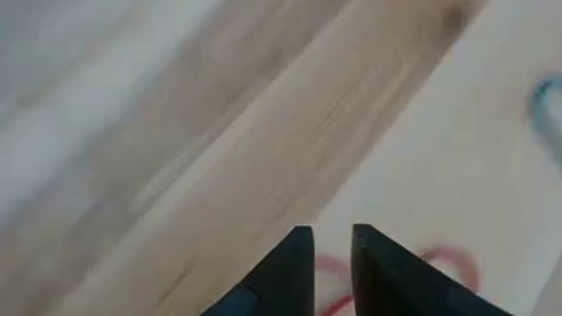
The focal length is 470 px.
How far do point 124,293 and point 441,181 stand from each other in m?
0.121

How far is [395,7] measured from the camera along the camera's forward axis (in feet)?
0.622

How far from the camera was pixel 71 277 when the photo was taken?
0.140 m

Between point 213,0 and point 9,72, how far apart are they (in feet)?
0.234

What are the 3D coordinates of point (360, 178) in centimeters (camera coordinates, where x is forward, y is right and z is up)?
(17.0, 2.9, -0.8)

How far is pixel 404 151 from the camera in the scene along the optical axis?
177 mm

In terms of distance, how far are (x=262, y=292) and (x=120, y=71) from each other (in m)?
0.110

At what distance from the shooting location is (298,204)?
0.533ft

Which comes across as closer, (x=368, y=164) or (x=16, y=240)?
(x=16, y=240)

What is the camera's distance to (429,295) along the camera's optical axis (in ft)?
0.230

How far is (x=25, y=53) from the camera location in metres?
0.150

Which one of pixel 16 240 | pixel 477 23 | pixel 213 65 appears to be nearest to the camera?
pixel 16 240

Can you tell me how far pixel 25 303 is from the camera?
136mm

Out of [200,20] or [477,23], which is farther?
[477,23]

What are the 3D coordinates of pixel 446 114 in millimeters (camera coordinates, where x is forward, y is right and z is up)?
(185, 67, 18)

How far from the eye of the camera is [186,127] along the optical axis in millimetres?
158

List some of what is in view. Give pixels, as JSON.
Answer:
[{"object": "red band", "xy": [462, 267]}]

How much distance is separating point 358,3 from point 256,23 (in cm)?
4.4
